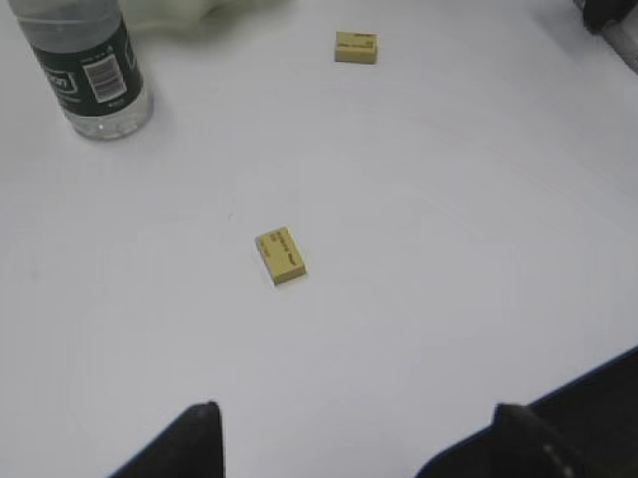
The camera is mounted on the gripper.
Sideways and up-down adjustment to point the claw at the bottle?
A: left by 16.0 centimetres / down by 5.9 centimetres
B: right by 16.0 centimetres / up by 5.9 centimetres
C: right by 16.0 centimetres / down by 5.9 centimetres
D: left by 16.0 centimetres / up by 5.9 centimetres
D
i need the depth for the bottle
A: 38.4 centimetres
B: 21.0 centimetres
A
